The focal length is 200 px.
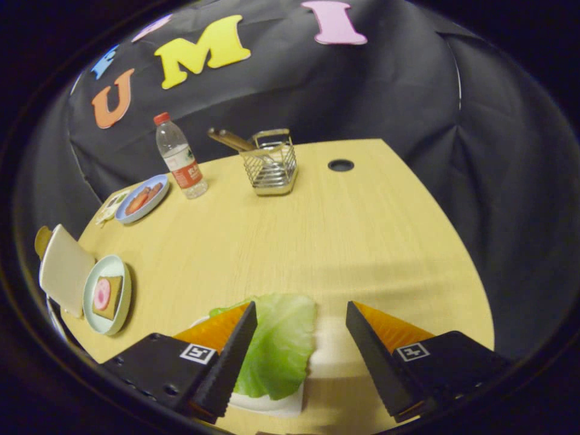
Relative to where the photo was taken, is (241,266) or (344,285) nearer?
(344,285)

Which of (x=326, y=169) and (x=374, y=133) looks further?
(x=374, y=133)

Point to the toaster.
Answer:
(65, 269)

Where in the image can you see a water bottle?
(181, 158)

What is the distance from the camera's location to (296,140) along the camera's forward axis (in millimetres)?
636

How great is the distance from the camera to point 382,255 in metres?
0.214

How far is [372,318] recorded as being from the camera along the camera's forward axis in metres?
0.106

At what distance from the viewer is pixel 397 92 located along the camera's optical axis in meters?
0.434

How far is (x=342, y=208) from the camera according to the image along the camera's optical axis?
0.296m

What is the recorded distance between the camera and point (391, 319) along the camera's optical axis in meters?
0.098

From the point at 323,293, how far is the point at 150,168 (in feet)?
2.935

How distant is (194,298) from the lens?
8.33 inches

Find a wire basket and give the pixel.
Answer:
[270,164]

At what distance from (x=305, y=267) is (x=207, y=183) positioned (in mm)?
369

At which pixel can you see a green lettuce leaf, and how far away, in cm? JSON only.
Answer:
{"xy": [277, 344], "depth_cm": 14.8}

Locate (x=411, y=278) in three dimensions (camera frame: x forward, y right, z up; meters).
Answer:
(0.179, 0.137, -0.079)

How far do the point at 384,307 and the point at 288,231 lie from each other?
0.173 meters

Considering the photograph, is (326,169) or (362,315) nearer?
(362,315)

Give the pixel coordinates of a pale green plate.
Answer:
(92,302)

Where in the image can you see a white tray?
[290, 405]

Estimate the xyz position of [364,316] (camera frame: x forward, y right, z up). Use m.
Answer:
(0.109, 0.049, -0.078)

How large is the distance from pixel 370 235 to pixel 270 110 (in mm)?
563

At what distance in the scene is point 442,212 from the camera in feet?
0.793
